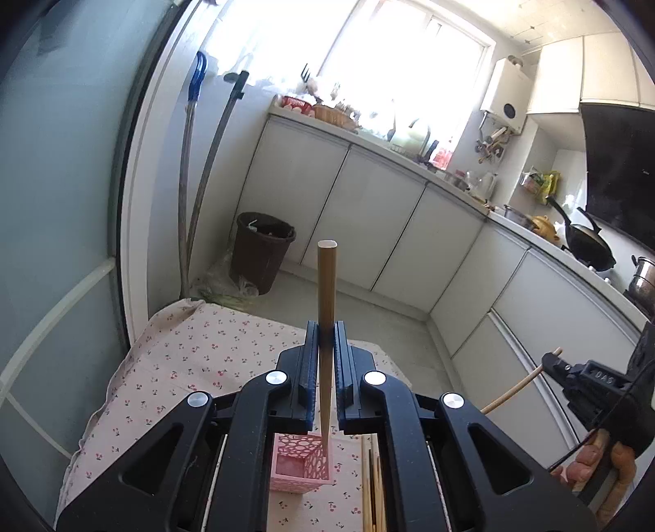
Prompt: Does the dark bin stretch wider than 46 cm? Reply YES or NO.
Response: NO

